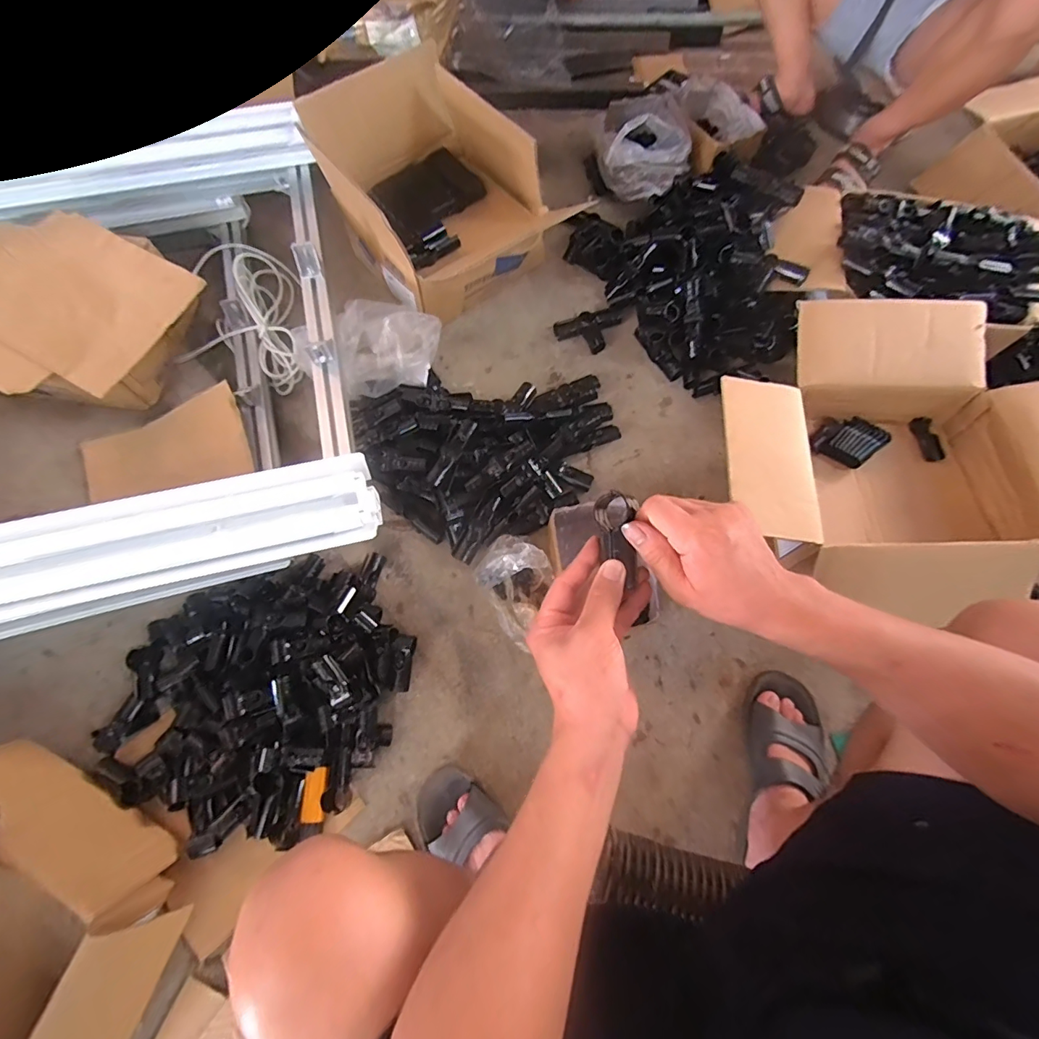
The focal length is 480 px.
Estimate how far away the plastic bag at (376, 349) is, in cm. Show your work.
Edge pixels: (293, 349), (438, 349)
Physical span: about 26.4 cm
Span in pixels = 438 - 293 = 145 px
Distance from the camera = focal length * physical span / span in pixels = 480 * 26.4 / 145 = 87.4 cm
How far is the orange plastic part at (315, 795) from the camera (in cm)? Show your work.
Edge pixels: (316, 767), (313, 824)
Physical span: about 7.8 cm
Span in pixels = sqrt((316 - 313)^2 + (824 - 767)^2) = 57 px
Distance from the camera = focal length * physical span / span in pixels = 480 * 7.8 / 57 = 65.7 cm
